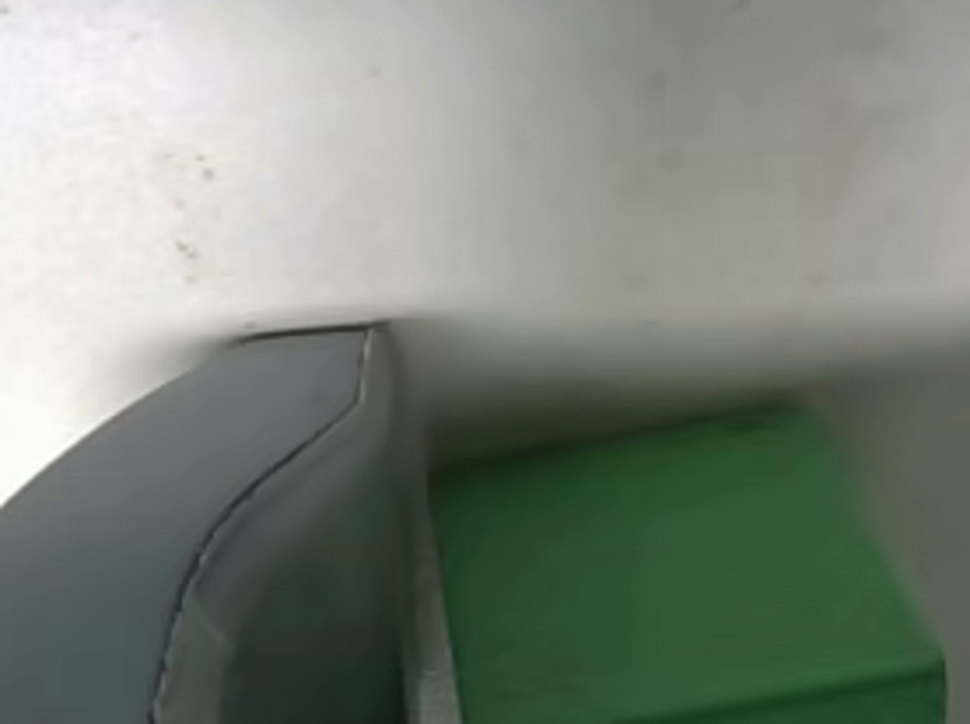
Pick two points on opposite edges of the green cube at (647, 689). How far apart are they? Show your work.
True size ≈ 4.0 cm
Edge pixels: (464, 717), (935, 647)
Size in pixels = √((935 − 464)² + (717 − 647)²) = 476 px
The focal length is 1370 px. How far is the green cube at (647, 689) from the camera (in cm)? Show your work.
Depth = focal length × true size / size in pixels = 1370 × 4.0 / 476 = 11.5 cm
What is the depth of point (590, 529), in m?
0.133
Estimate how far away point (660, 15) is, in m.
0.118
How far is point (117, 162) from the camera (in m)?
0.123
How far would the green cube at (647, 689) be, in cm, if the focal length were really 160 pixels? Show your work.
Depth = focal length × true size / size in pixels = 160 × 4.0 / 476 = 1.3 cm
